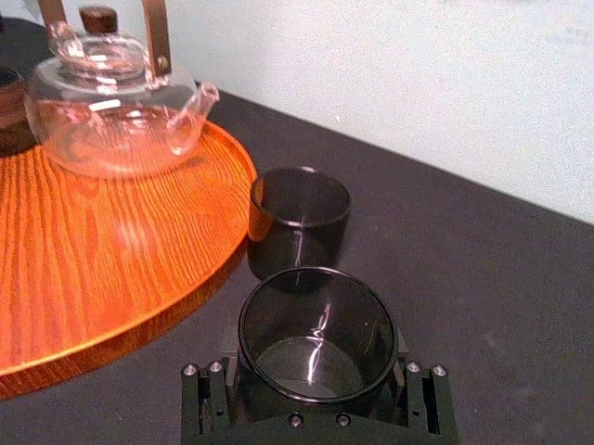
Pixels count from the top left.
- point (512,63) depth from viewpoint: 12.8 in
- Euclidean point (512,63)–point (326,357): 12.2 in
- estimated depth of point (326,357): 7.5 in
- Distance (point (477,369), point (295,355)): 4.4 in
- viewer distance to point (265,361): 7.4 in
